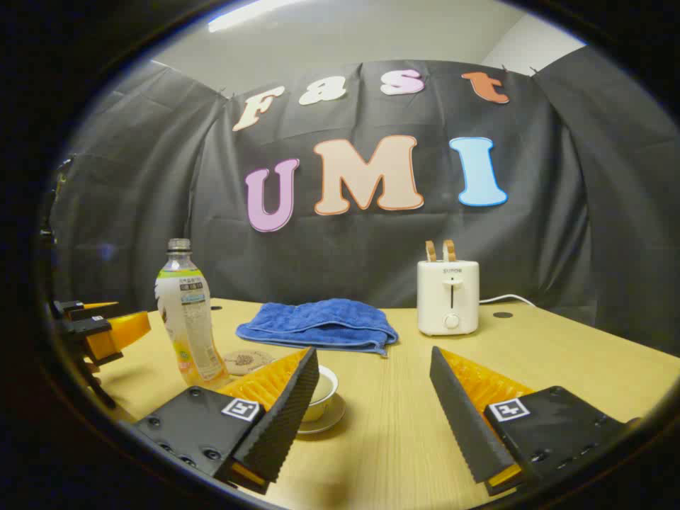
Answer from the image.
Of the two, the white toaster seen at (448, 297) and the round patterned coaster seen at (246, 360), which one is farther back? the white toaster
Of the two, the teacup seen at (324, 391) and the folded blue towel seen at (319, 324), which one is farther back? the folded blue towel
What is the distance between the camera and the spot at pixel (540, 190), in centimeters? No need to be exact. around 48 cm
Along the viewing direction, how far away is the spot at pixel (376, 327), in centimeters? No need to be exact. around 41 cm
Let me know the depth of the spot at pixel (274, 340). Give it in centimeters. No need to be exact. around 41 cm
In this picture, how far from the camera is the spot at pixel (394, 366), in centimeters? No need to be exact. around 30 cm
